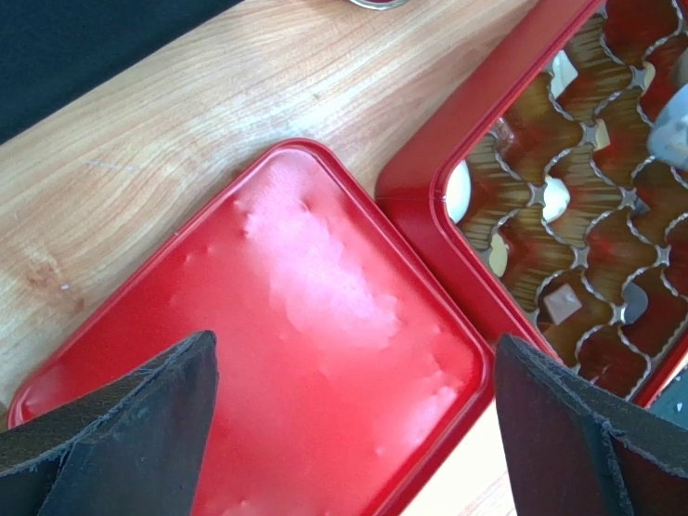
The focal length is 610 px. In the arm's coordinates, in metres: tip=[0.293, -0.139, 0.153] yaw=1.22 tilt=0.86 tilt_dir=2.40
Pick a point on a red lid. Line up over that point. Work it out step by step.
Red lid: at (355, 392)
Going straight down, the gripper lands at: (231, 288)
Gap right in the picture ≈ 0.064 m
Gap up in the picture ≈ -0.058 m
Picture right, in the arm's axes = (cos(yaw), sin(yaw)) = (cos(1.22), sin(1.22)) = (0.344, 0.939)
Picture up, in the arm's axes = (-sin(yaw), cos(yaw)) = (-0.939, 0.344)
Move = gap right * picture right + gap up * picture up = 0.064 * (0.344, 0.939) + (-0.058) * (-0.939, 0.344) = (0.076, 0.040) m
Target = tip + move = (0.293, -0.139) + (0.076, 0.040) = (0.369, -0.099) m
Distance to move = sqrt(0.076^2 + 0.040^2) = 0.086 m
Lined up before moving (within 0.02 m)? 0.086 >= 0.02, so no
